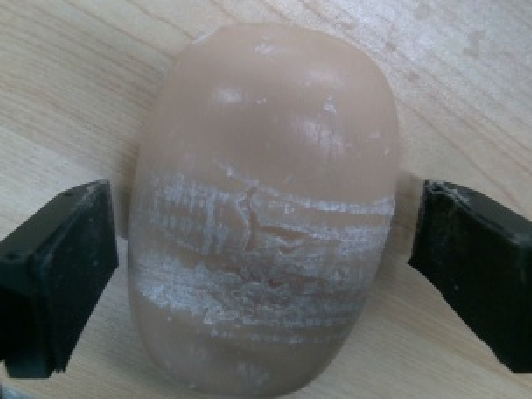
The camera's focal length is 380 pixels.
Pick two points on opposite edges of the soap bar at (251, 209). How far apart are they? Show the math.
Actual span ~ 5.5 cm
Endpoints: (131, 195), (390, 226)
Span in the image = sqrt((390 - 131)**2 + (226 - 195)**2) = 261 px
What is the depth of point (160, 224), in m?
0.076
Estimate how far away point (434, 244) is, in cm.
8.3
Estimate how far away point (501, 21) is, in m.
0.089
